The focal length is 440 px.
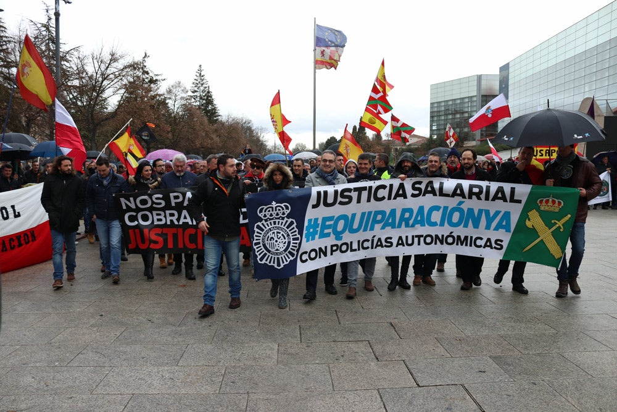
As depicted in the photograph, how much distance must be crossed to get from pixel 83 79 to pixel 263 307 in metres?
27.7

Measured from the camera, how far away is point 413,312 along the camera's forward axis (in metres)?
5.31

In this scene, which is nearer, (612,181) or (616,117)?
(612,181)

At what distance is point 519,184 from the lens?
19.3 feet

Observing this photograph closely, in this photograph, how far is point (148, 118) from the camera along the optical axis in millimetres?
31000

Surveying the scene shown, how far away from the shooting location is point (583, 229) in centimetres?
574

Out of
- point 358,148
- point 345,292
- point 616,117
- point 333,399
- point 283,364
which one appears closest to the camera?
point 333,399

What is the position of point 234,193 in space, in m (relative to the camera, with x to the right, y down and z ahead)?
(-0.91, -0.15, 5.46)

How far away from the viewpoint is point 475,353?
412cm

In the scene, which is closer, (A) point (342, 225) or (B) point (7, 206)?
(A) point (342, 225)

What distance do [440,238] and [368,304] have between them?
1.40 metres

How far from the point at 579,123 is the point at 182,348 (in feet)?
16.5

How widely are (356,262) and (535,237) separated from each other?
7.86ft

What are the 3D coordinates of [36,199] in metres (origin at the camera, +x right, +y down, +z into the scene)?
(-5.05, -0.11, 8.22)

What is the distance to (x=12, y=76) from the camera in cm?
2394

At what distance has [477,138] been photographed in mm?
72562

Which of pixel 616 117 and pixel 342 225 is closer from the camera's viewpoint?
pixel 342 225

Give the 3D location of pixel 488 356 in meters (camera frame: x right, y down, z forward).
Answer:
(1.65, 1.38, 4.05)

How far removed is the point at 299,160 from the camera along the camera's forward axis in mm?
7176

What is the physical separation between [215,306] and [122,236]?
10.4 feet

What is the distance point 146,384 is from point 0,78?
2664 cm

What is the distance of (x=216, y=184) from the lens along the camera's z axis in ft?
17.6

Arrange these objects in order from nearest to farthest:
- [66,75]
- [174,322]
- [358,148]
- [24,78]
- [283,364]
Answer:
[283,364], [174,322], [24,78], [358,148], [66,75]
